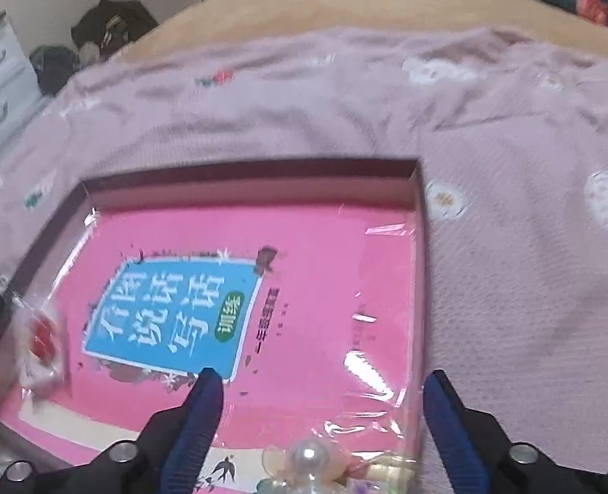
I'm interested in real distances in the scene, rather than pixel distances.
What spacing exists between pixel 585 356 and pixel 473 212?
122 mm

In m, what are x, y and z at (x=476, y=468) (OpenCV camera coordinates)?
(0.038, 0.048, 0.068)

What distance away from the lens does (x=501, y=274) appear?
0.20 m

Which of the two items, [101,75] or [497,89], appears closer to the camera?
[497,89]

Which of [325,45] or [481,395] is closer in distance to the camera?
[481,395]

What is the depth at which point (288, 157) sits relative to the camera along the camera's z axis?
0.27 m

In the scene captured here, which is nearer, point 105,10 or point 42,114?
point 42,114

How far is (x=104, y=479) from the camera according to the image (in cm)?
6.0

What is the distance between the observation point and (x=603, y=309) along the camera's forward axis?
169mm

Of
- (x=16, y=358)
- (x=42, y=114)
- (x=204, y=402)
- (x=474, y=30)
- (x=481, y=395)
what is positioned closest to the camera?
(x=204, y=402)

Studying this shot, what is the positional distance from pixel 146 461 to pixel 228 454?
11.8cm

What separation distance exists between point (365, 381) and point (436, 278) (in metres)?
0.08

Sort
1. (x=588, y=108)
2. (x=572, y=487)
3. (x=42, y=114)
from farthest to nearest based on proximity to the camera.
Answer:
1. (x=42, y=114)
2. (x=588, y=108)
3. (x=572, y=487)

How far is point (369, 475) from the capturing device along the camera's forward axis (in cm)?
15.1

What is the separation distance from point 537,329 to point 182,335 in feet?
0.68

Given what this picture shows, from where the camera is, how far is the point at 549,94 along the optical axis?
334mm

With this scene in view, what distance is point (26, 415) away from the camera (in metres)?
0.20

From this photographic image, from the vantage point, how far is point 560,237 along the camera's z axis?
0.682ft

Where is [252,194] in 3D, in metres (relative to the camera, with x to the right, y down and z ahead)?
(-0.039, -0.041, 0.291)

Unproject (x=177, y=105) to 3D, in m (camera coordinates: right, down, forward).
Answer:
(-0.156, -0.176, 0.433)

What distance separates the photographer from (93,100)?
0.56m

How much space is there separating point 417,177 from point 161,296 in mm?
188

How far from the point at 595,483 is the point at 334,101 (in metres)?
0.37
